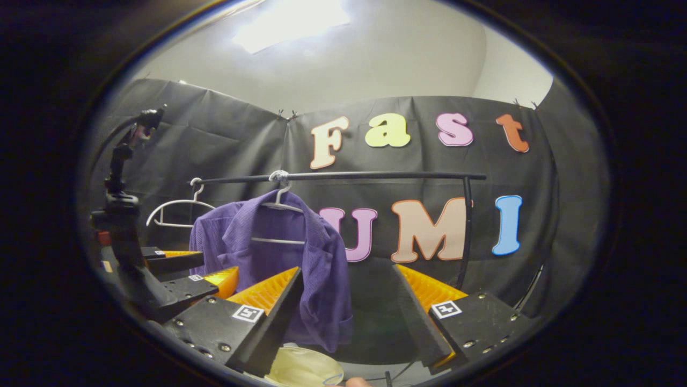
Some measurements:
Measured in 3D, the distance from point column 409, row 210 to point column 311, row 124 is 88.9 centimetres.
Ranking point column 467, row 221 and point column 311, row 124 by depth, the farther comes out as point column 311, row 124.
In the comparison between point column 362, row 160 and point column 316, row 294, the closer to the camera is point column 316, row 294.
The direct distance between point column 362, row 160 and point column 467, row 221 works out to 60.8 centimetres.
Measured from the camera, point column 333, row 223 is 84.9 centimetres away.
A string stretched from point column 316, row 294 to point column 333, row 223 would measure 50.2 centimetres.
